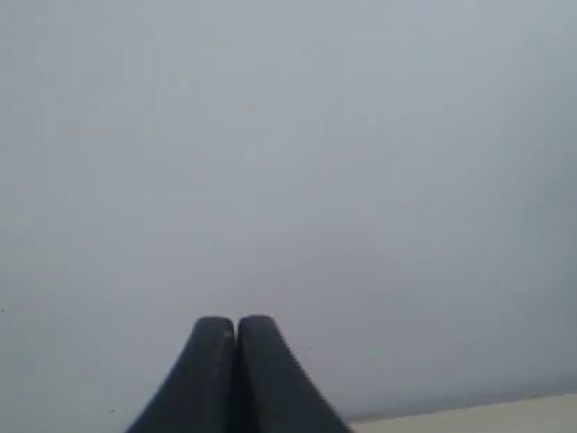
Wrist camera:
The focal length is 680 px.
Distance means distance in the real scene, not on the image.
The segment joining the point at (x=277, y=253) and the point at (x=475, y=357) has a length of 239 millimeters.
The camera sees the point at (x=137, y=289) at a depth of 680 millimeters.
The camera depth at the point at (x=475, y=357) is 747 millimeters.
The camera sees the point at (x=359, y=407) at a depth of 744 millimeters.
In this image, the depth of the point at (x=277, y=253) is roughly 690 millimeters.
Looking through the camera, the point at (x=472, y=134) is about 683 millimeters away.
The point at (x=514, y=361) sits 754 millimeters from the camera.
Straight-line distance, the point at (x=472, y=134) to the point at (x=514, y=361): 249 millimeters.
